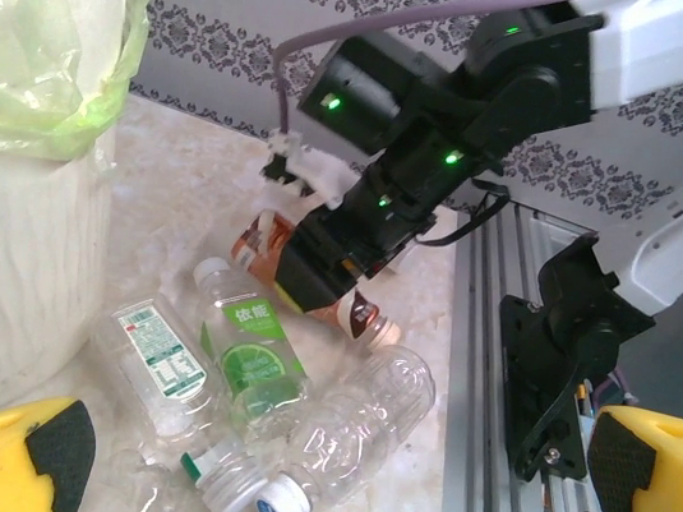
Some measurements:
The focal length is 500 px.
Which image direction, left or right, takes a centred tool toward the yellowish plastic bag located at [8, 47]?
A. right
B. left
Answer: B
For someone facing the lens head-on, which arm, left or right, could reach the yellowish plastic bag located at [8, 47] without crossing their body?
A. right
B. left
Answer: A
